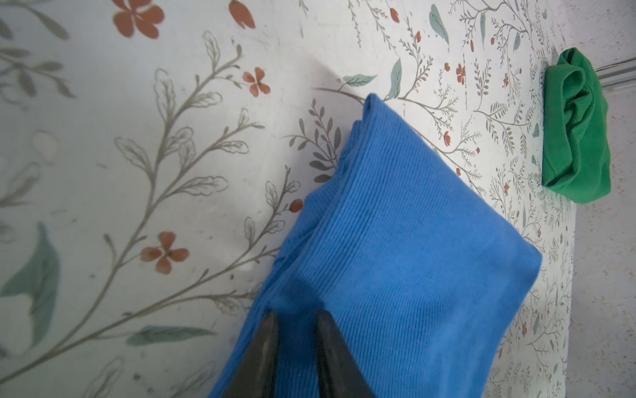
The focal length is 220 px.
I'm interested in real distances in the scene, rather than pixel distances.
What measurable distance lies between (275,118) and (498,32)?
28.1 centimetres

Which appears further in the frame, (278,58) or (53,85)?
(278,58)

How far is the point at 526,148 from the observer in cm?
27.5

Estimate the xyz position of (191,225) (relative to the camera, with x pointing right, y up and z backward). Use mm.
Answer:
(-42, -10, -87)

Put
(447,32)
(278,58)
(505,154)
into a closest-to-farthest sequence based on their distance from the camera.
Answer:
(278,58) < (447,32) < (505,154)

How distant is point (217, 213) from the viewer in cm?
9.1

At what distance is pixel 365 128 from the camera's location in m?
0.103

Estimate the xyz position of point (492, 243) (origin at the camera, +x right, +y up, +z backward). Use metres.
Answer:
(0.134, -0.030, -0.156)

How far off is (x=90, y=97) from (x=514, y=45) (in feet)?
1.264

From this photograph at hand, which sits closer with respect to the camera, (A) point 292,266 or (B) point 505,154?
(A) point 292,266

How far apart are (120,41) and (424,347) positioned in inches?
7.64

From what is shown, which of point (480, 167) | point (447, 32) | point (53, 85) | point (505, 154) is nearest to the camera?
point (53, 85)

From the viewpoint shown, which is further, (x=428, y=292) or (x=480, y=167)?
(x=480, y=167)

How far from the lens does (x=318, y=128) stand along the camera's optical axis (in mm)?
116

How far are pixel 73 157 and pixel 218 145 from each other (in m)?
0.044

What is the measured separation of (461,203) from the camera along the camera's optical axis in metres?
0.130

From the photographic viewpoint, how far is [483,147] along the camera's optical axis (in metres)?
0.215

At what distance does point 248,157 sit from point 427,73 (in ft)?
0.507

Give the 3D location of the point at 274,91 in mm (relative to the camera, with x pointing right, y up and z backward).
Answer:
(-13, 46, -103)

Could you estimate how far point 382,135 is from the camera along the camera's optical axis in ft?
0.336

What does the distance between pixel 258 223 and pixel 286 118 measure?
48mm

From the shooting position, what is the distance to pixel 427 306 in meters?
0.131

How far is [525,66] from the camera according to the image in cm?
27.1
